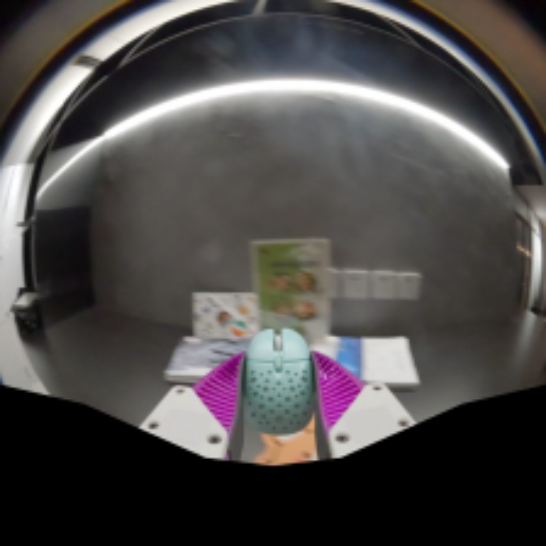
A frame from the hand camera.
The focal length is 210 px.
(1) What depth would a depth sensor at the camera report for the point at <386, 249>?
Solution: Approx. 63.0cm
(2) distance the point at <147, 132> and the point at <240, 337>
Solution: Approx. 96.8cm
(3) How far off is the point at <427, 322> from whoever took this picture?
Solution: Approx. 64.0cm
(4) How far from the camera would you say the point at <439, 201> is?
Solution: Approx. 57.6cm
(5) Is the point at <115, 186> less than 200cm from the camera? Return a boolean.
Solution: True
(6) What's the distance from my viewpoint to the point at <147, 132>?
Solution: Approx. 67.7cm
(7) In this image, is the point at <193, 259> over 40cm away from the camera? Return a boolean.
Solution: True
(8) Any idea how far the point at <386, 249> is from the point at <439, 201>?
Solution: Approx. 32.2cm
